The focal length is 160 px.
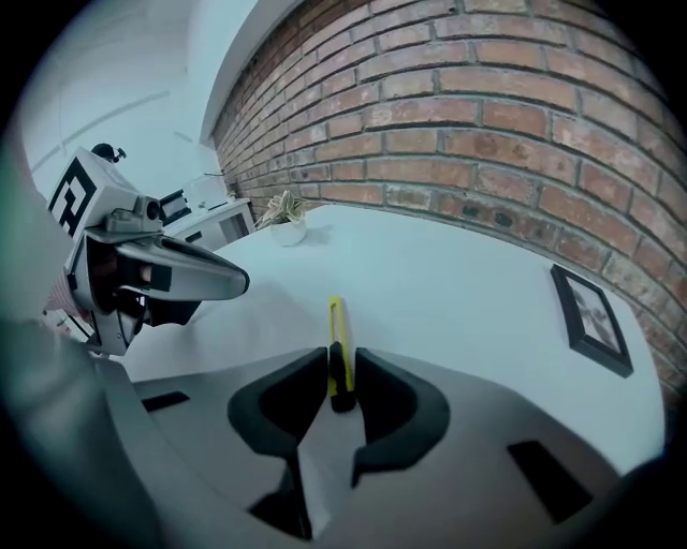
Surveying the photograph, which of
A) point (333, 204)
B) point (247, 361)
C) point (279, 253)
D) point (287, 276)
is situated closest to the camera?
point (247, 361)

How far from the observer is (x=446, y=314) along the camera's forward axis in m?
0.130

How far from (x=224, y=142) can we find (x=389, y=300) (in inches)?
62.38

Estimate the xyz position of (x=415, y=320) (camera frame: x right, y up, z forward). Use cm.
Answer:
(6.1, -4.1, 13.1)

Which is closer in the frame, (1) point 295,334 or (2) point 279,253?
(1) point 295,334

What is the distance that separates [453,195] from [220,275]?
0.365 metres

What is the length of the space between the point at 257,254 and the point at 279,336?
19.3cm

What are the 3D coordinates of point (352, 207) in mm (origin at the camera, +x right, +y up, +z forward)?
(21, 182, 435)

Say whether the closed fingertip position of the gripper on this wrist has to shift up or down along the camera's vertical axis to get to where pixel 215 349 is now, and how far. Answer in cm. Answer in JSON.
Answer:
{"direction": "down", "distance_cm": 2.2}

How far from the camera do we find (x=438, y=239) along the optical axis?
0.242 metres

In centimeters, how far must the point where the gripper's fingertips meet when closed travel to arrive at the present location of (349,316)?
4.1

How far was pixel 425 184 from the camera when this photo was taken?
28.1 cm

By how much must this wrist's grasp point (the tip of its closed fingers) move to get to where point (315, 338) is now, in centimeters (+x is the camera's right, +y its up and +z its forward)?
(-1.8, -0.2, 2.2)

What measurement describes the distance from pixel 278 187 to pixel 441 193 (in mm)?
661

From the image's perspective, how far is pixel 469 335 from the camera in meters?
0.110

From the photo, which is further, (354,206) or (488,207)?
(354,206)

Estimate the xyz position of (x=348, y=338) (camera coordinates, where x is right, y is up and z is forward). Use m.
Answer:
(0.003, -0.053, 0.125)

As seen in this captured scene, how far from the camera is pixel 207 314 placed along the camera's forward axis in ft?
0.538

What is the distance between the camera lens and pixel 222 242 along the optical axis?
127.4 cm

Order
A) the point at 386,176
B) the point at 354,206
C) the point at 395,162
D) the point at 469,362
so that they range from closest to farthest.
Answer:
1. the point at 469,362
2. the point at 395,162
3. the point at 386,176
4. the point at 354,206

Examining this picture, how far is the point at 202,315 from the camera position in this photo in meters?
0.162

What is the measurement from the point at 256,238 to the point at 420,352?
368 mm

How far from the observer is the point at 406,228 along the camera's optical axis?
0.934ft

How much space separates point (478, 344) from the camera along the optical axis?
0.101 m

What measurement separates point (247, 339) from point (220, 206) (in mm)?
1213

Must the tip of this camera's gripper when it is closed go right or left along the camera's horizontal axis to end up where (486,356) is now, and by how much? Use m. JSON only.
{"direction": "right", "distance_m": 0.115}

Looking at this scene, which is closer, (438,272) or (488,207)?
(438,272)
